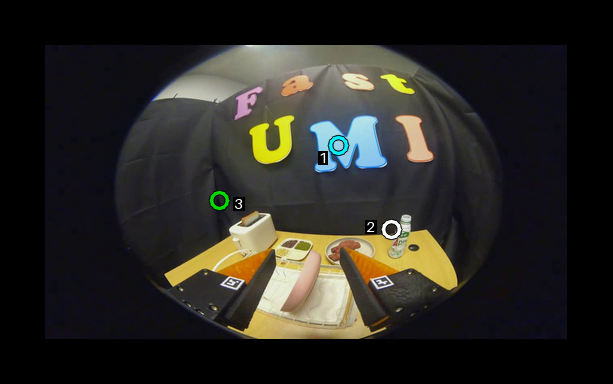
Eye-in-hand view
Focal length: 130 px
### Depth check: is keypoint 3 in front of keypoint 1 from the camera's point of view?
no

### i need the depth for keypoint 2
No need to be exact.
606 mm

